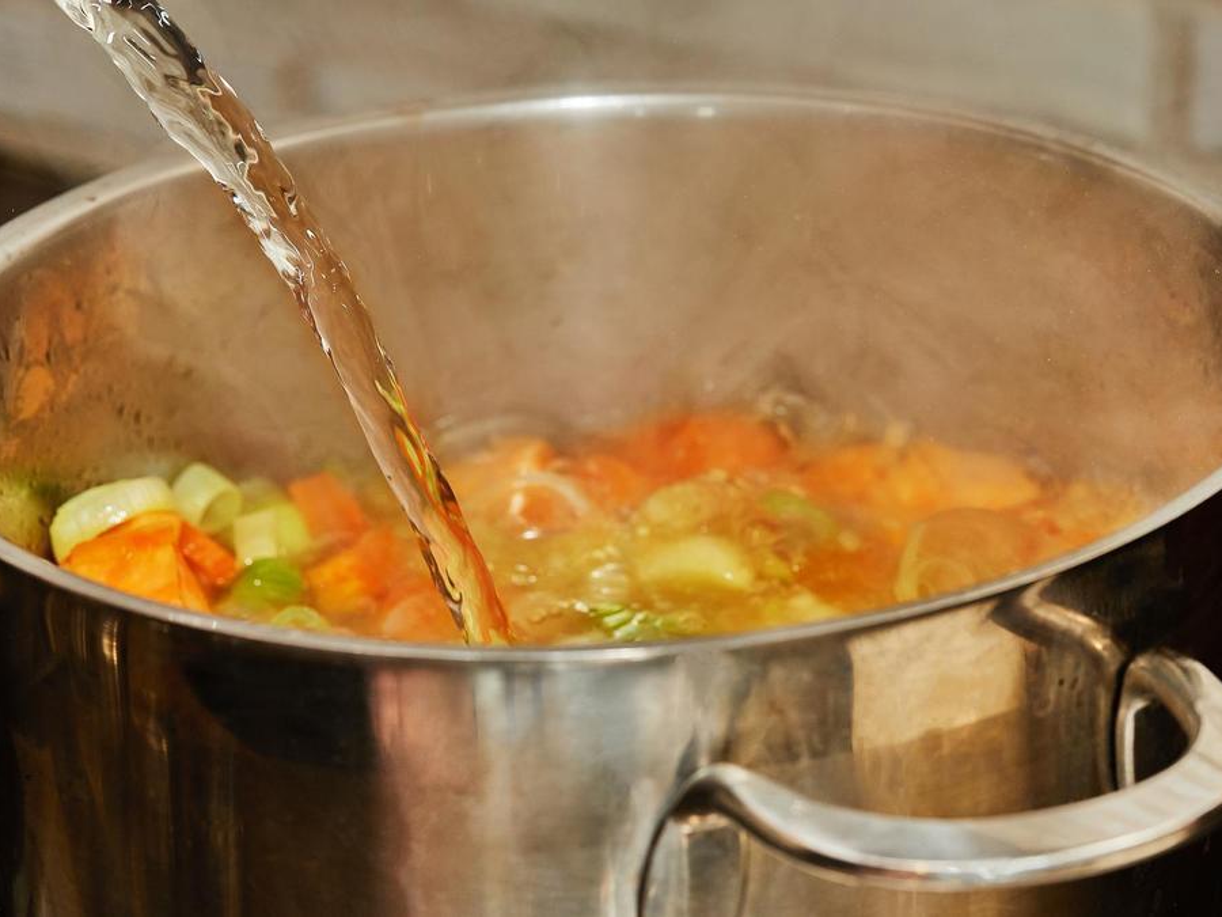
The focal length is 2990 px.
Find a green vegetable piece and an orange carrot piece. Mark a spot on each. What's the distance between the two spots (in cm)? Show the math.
Green vegetable piece: at (103, 511), depth: about 46.4 cm
Orange carrot piece: at (702, 446), depth: about 52.8 cm
Difference across the image: about 9.3 cm
Depth difference = 52.8 - 46.4 = 6.4 cm
Distance = sqrt(difference across the image^2 + depth difference^2) = sqrt(9.3^2 + 6.4^2) = 11.3 cm
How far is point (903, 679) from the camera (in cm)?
35.5
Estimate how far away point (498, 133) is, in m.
0.490
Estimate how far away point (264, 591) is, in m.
0.479
